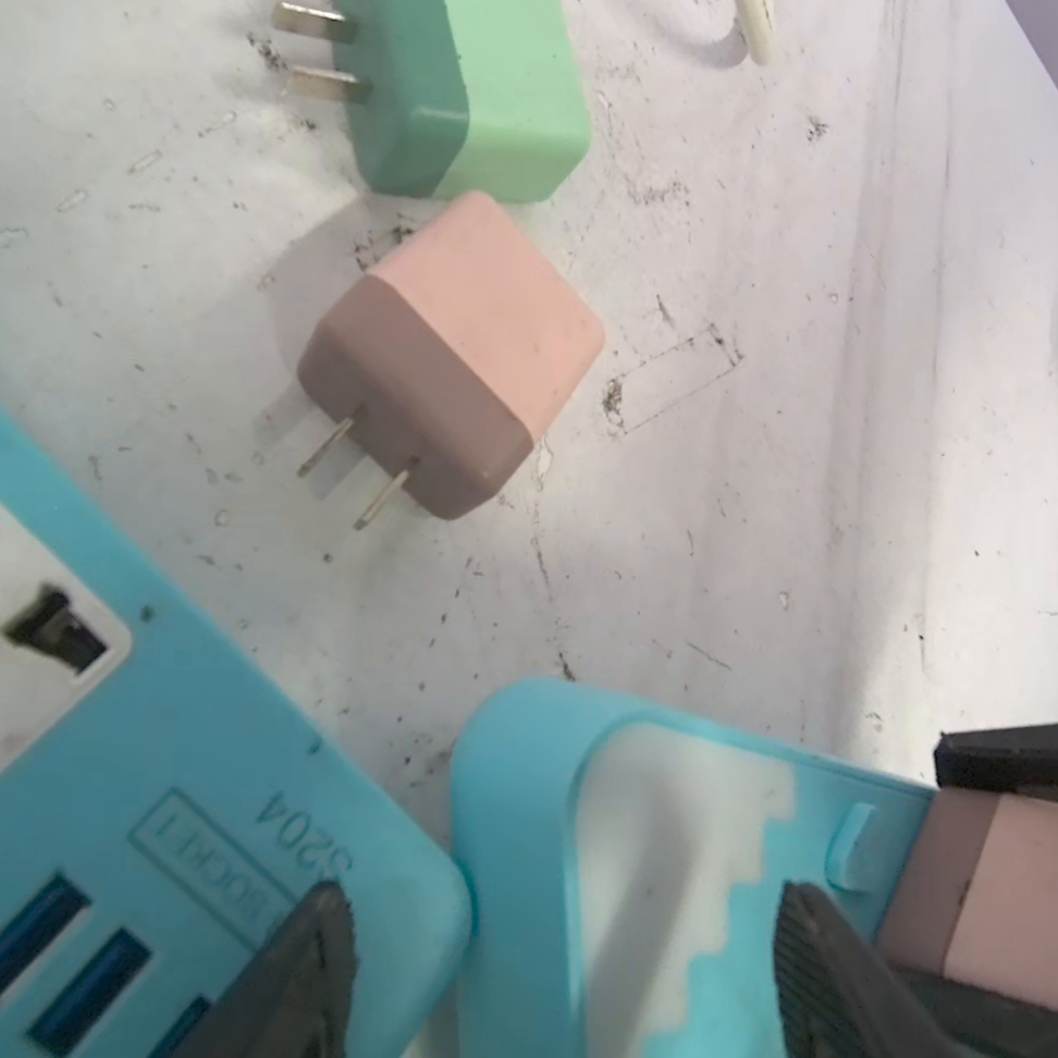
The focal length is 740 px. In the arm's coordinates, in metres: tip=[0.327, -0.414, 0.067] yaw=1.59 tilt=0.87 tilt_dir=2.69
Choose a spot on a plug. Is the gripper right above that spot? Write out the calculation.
Plug: pixel (456, 86)
Where the gripper would land: (552, 926)
Offset right in the image: about -0.014 m
Offset up in the image: about 0.135 m
Image right, in the arm's axes = (cos(yaw), sin(yaw)) = (cos(1.59), sin(1.59)) = (-0.019, 1.000)
Image up, in the arm's axes = (-sin(yaw), cos(yaw)) = (-1.000, -0.019)
Move = offset right * image right + offset up * image up = -0.014 * (-0.019, 1.000) + 0.135 * (-1.000, -0.019) = (-0.135, -0.017) m
Goal = tip + move = (0.327, -0.414) + (-0.135, -0.017) = (0.192, -0.431) m
Distance to move = sqrt((-0.135)^2 + (-0.017)^2) = 0.136 m
Lined up (within 0.02 m)? 0.136 >= 0.02, so no
